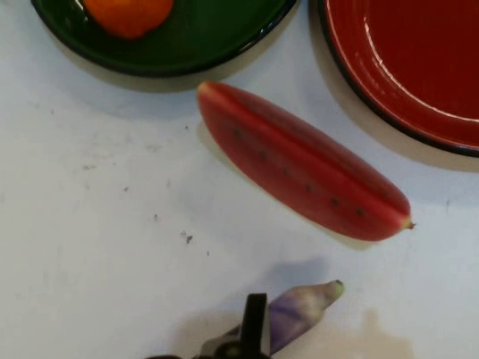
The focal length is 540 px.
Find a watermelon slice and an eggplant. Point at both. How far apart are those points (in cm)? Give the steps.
Watermelon slice: pixel (304, 165), depth ≈ 32.1 cm
Eggplant: pixel (300, 309), depth ≈ 35.1 cm
Difference in the image plane ≈ 9.1 cm
Depth difference = 35.1 − 32.1 = 3.0 cm
Straight-line distance = √(difference in the image plane² + depth difference²) = √(9.1² + 3.0²) = 9.6 cm
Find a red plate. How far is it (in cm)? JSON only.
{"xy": [375, 81], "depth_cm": 37.5}
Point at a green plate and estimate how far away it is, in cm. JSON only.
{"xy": [188, 48], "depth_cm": 40.4}
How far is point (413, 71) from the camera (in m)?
0.384
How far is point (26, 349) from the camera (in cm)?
40.0
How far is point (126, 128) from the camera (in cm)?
40.9
